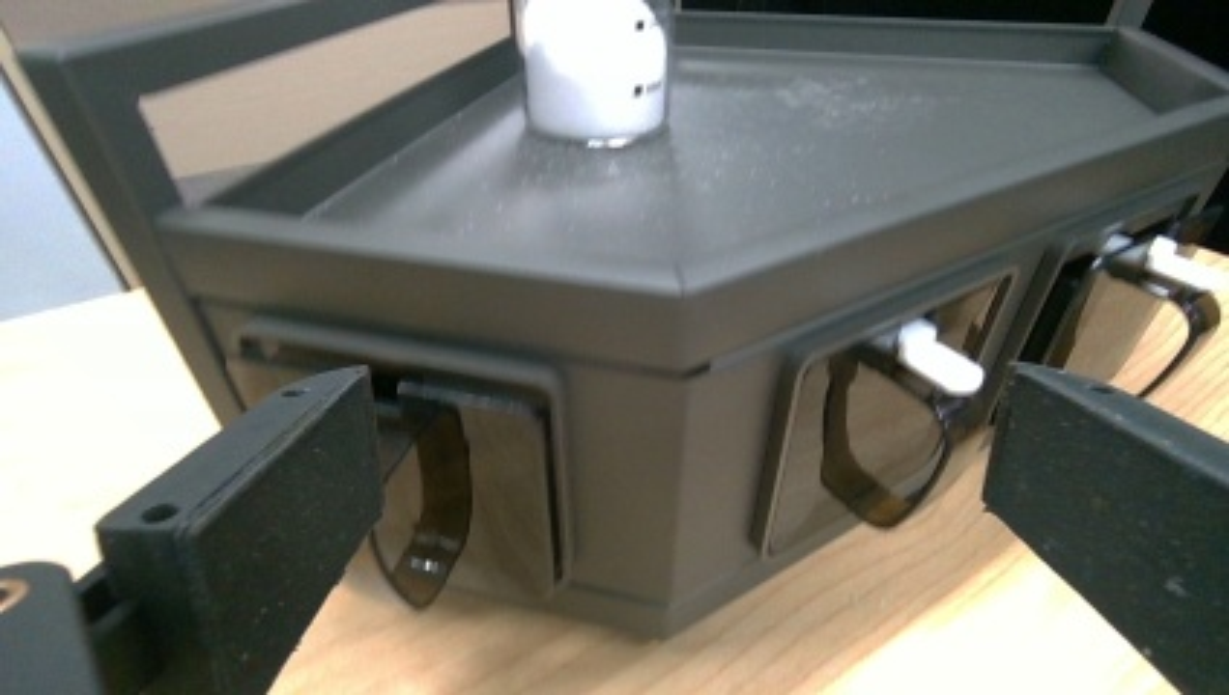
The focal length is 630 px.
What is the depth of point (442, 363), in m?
0.12
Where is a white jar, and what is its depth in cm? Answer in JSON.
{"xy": [592, 65], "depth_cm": 20.9}
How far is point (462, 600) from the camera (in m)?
0.19
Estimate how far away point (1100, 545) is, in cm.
7.3
